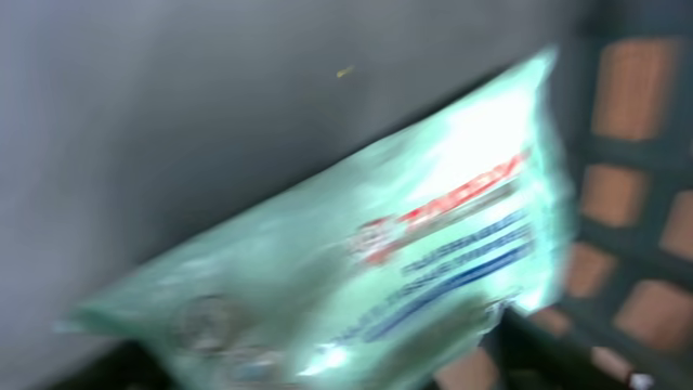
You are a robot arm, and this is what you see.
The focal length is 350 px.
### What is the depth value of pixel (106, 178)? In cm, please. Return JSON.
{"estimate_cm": 10.0}

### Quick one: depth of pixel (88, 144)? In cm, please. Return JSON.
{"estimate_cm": 9.4}

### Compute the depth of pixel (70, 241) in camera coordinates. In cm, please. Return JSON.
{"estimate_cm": 10.3}

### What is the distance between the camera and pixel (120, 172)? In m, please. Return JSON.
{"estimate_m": 0.100}

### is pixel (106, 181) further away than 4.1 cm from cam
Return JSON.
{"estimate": true}

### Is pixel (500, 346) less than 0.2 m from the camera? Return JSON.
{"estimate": true}

